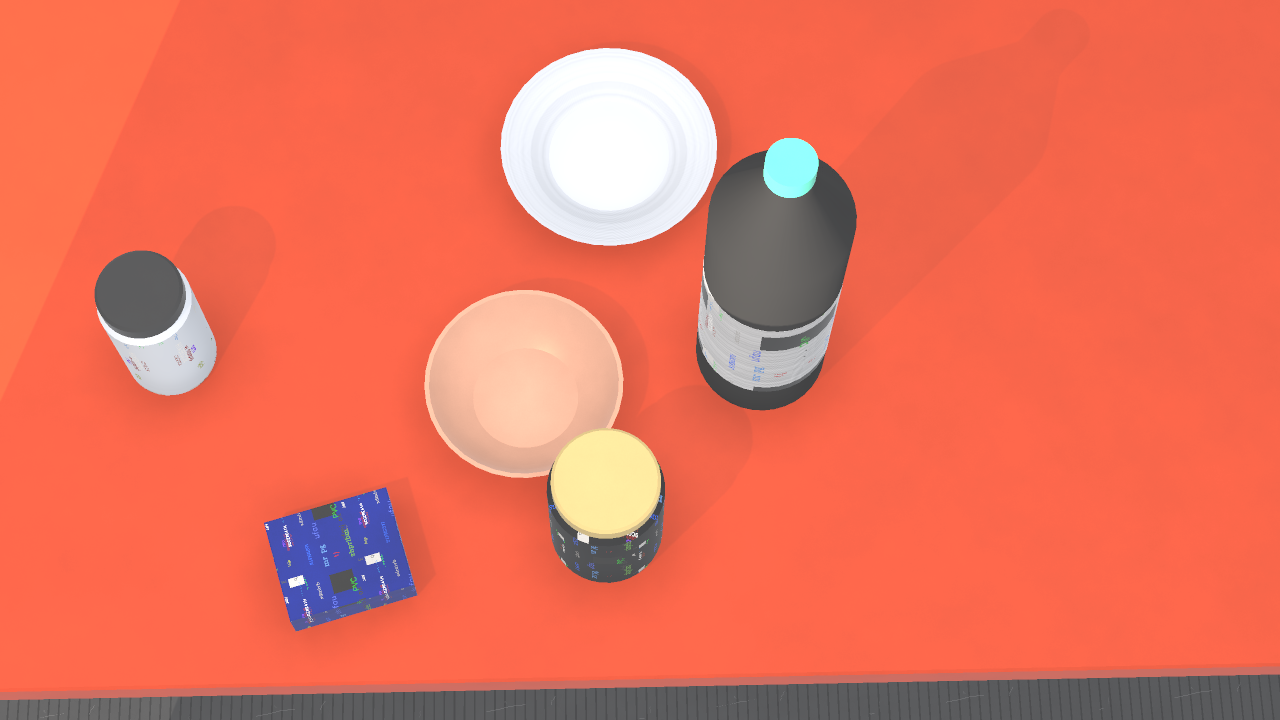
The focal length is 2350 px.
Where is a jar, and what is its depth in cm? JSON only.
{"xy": [155, 322], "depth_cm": 147.6}
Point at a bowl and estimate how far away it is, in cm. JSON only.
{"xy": [521, 381], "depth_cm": 159.2}
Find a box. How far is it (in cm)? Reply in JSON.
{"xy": [340, 559], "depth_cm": 152.3}
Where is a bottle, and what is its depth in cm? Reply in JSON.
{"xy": [772, 274], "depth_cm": 136.7}
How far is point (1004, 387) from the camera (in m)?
1.598
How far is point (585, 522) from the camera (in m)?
1.441
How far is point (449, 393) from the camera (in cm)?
157.6
